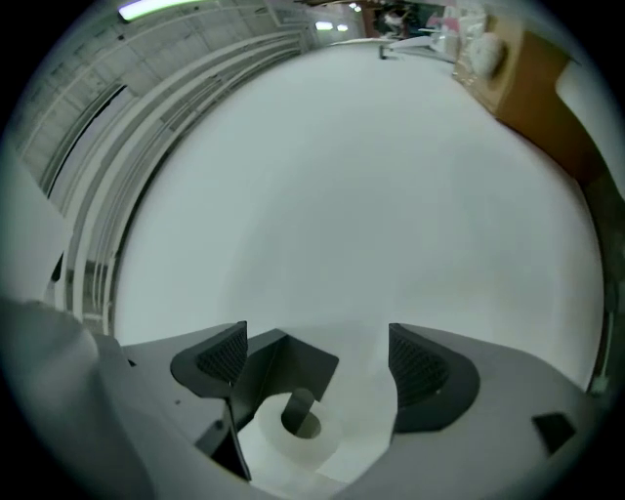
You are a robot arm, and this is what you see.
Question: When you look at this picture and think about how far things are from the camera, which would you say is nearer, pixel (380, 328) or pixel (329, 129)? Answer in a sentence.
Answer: Pixel (380, 328) is nearer.

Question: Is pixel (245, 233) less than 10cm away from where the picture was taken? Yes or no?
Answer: no

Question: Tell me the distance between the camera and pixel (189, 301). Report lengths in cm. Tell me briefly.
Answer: About 22.3cm from the camera.

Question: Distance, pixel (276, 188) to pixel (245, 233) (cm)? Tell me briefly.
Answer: Close to 9.5cm.

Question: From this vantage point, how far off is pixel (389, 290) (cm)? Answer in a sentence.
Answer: I'd say 17.5cm.

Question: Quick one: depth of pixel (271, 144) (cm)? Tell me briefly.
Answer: Approximately 28.8cm.

